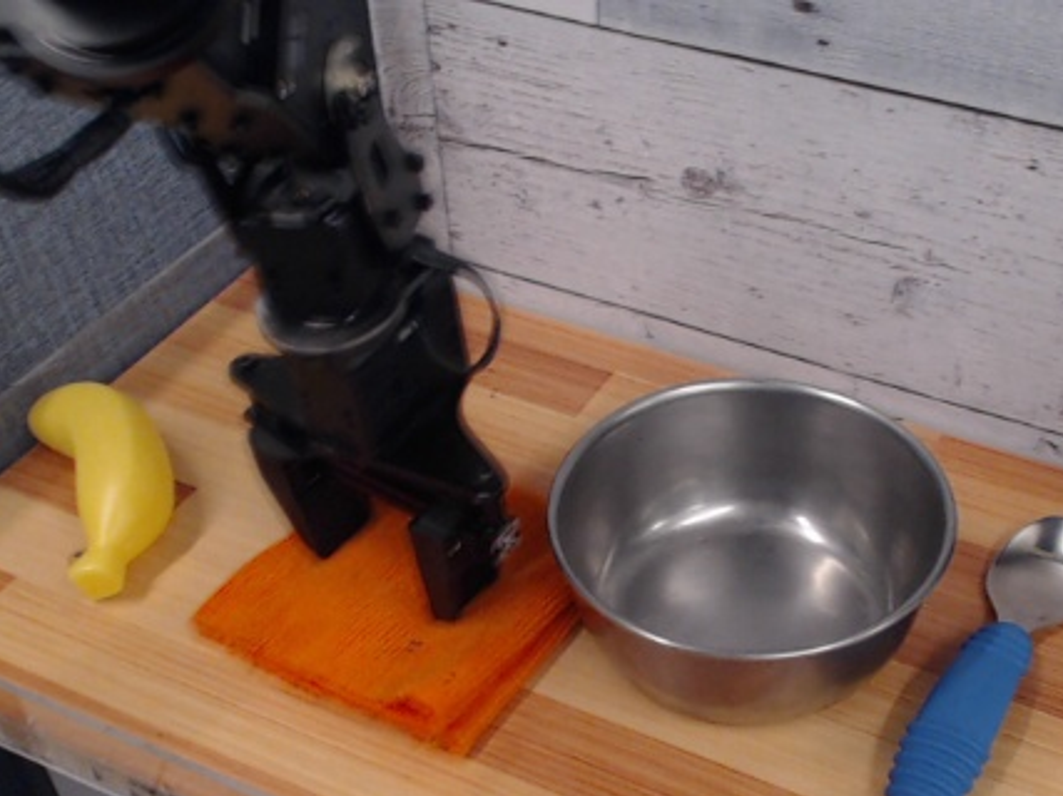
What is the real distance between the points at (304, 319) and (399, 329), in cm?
2.7
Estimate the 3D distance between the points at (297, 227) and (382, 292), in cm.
3.4
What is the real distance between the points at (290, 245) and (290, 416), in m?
0.074
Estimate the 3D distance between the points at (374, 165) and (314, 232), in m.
0.024
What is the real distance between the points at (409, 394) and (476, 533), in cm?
4.4
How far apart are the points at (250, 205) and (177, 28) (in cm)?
10.1
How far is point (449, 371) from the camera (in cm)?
44.8
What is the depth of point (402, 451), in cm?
44.0
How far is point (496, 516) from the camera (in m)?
0.437
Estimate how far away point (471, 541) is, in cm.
44.0
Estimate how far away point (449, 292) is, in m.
0.435
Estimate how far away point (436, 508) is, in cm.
44.8
